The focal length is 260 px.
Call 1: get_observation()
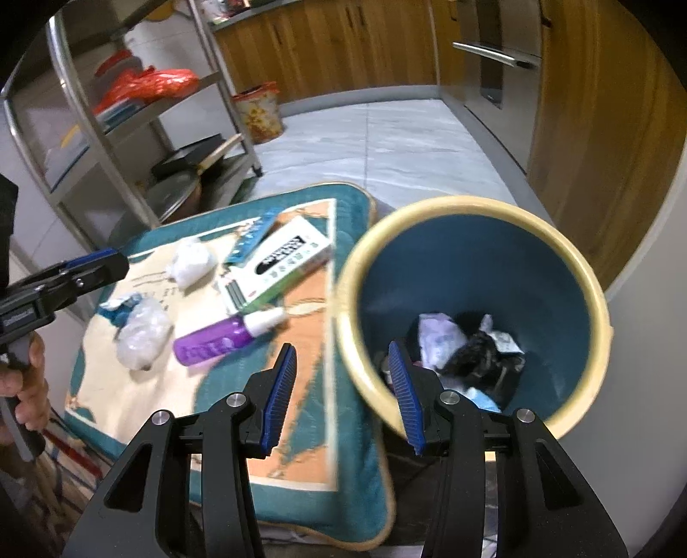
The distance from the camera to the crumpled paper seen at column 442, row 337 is 37 cm.
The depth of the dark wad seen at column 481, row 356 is 28 cm.
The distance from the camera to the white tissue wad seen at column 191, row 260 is 29 cm.
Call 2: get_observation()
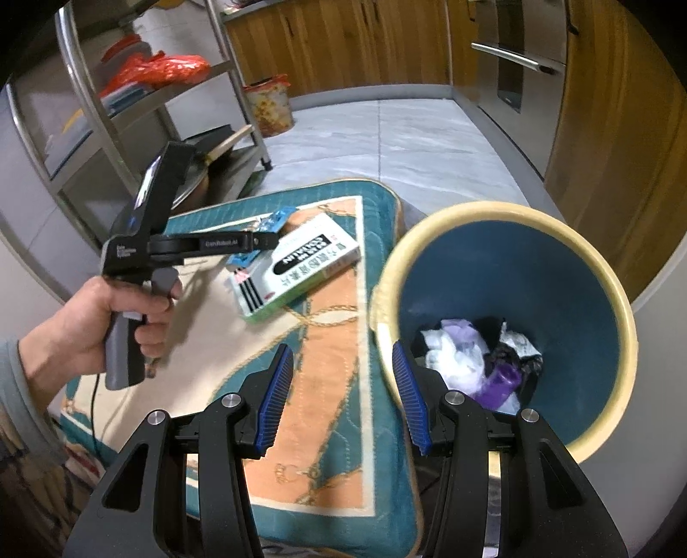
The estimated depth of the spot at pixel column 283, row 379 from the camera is 10 cm.
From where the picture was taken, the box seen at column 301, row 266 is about 25 cm away.
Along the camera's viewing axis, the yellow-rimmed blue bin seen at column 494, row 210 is 24 cm out.
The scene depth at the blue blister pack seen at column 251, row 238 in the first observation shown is 30 cm.
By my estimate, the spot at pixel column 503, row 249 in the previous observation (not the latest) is 27 cm from the camera.
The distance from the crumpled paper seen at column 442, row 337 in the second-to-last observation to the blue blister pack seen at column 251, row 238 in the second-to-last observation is 30 cm.
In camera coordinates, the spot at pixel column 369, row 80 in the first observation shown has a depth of 117 cm.
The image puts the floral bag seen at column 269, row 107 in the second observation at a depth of 102 cm.
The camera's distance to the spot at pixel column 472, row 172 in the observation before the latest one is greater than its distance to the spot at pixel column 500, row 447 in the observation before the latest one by 66 cm.
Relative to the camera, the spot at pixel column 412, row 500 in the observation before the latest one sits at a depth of 29 cm.
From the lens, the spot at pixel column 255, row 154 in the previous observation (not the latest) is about 87 cm away.
